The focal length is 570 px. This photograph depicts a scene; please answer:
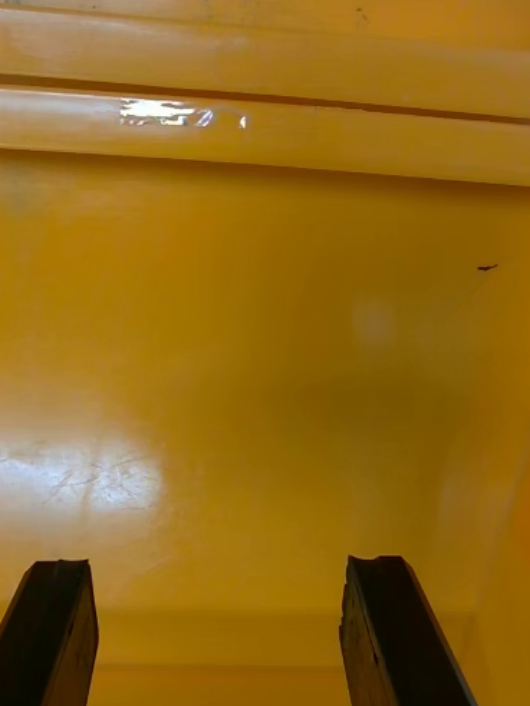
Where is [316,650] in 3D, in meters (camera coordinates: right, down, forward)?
(0.027, 0.156, 0.310)

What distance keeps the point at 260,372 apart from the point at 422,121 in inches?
4.92

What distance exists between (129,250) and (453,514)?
195 mm

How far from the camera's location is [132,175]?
0.197m

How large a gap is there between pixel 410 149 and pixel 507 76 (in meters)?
0.028

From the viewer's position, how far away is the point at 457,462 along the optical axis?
0.877 ft

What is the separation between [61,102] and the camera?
129 mm

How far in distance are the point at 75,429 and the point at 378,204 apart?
0.155 m

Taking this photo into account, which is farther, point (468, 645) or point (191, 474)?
point (468, 645)

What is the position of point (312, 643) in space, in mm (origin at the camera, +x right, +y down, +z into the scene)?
(24, 151, 307)

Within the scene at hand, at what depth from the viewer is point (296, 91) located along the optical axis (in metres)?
0.133

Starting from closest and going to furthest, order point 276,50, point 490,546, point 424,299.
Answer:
point 276,50 → point 424,299 → point 490,546

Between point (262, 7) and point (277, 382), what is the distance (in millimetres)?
141

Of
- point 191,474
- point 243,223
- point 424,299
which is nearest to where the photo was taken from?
point 243,223

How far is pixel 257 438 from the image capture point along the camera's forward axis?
0.251 meters

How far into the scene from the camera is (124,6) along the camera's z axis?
0.569 ft

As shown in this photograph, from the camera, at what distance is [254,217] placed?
0.685 ft

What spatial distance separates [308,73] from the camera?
13.1cm

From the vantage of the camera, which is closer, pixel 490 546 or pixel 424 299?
pixel 424 299

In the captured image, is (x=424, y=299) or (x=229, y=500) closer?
(x=424, y=299)

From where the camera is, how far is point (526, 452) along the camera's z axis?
0.881 ft

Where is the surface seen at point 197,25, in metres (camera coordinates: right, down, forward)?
(-0.016, -0.078, 0.127)

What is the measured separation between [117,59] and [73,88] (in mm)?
13
